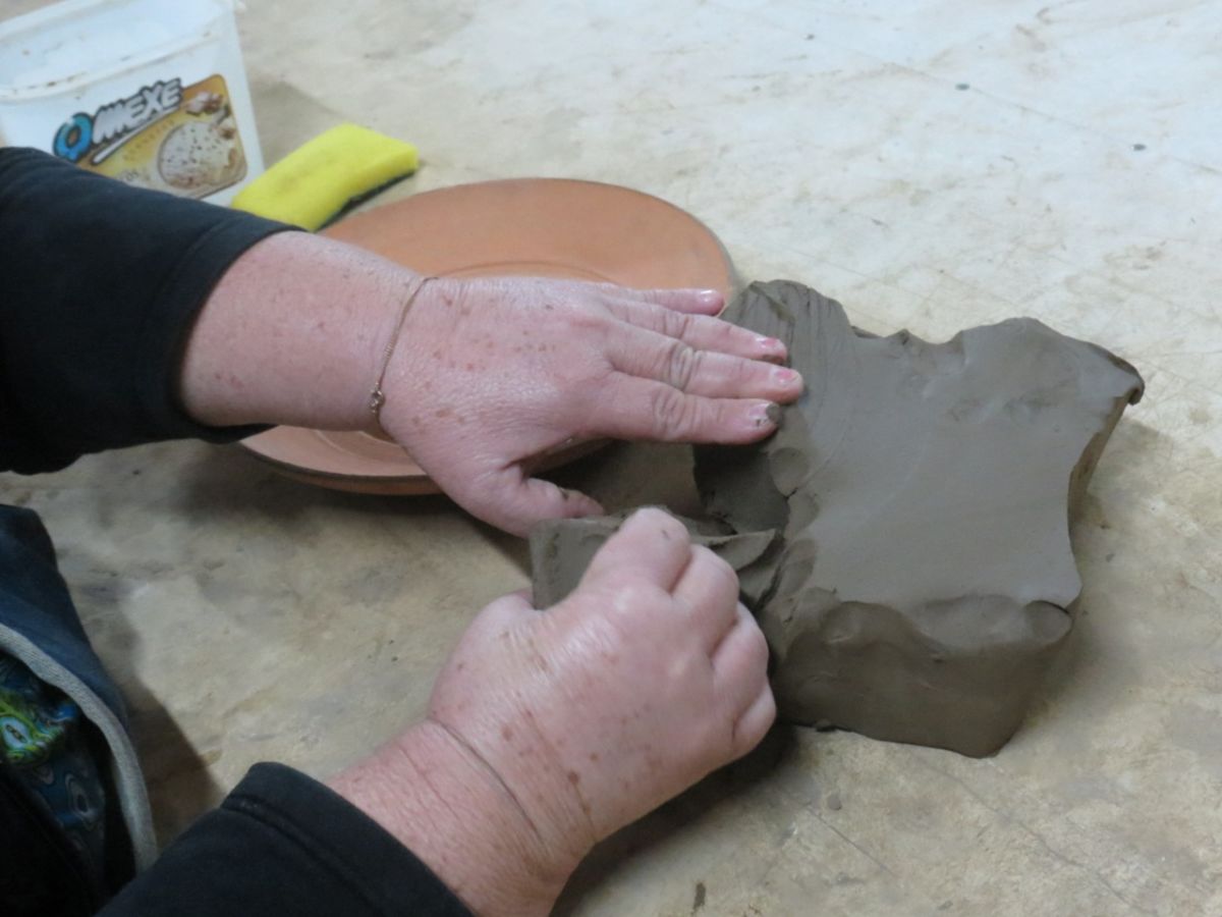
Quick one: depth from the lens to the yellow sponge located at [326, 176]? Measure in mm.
Around 908 mm

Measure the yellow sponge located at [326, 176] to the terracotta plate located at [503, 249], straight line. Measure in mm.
Around 138 mm

